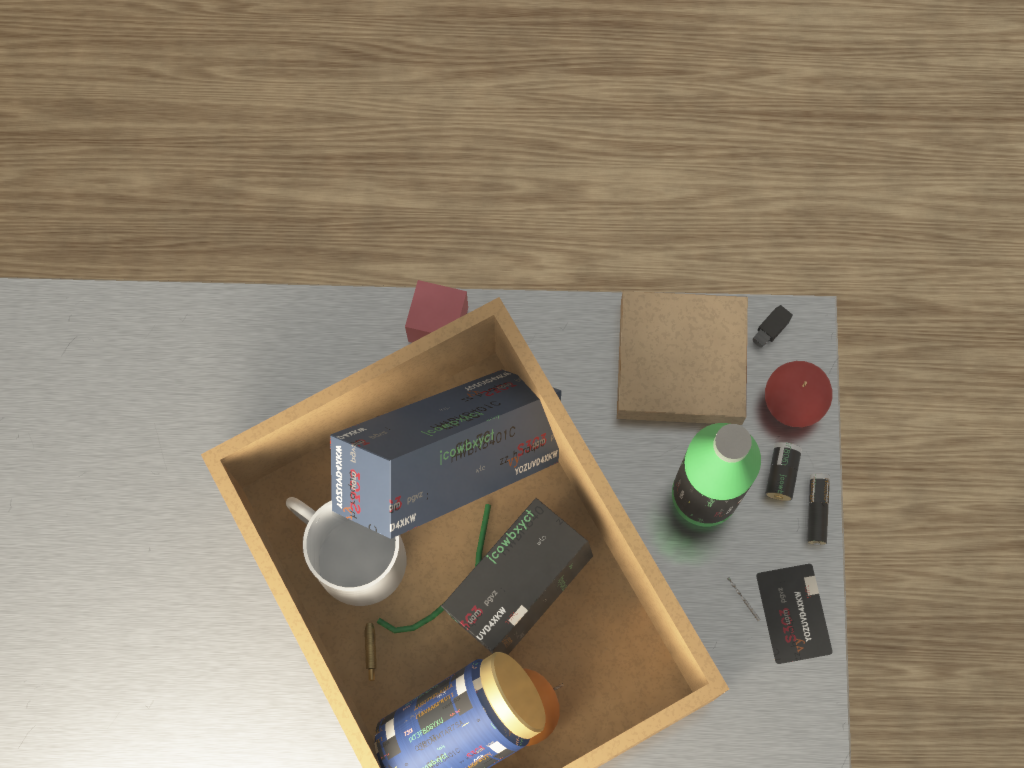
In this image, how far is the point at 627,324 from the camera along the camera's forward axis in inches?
59.67

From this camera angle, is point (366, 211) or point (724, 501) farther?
point (366, 211)

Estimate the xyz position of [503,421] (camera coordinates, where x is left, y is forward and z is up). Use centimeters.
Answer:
(0.7, 139.0, -3.3)

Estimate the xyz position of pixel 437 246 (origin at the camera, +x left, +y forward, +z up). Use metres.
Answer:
(0.113, 2.409, 0.209)

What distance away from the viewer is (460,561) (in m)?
1.482

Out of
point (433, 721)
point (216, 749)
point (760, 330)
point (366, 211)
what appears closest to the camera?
point (433, 721)

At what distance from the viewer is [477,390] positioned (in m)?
1.436

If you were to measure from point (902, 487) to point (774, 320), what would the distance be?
85.6 cm

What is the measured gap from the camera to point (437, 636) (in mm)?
1462

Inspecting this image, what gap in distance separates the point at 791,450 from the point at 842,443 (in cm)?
86.5

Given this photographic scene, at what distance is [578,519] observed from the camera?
149.2 centimetres

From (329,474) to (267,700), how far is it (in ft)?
0.712

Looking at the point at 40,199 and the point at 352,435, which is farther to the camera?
the point at 40,199

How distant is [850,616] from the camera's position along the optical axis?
2251 millimetres

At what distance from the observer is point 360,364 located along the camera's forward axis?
5.047 ft

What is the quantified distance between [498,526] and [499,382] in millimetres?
140

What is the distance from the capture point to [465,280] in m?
2.394

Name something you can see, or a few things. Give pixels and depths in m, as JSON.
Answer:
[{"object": "battery", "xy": [818, 508], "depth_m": 1.478}]
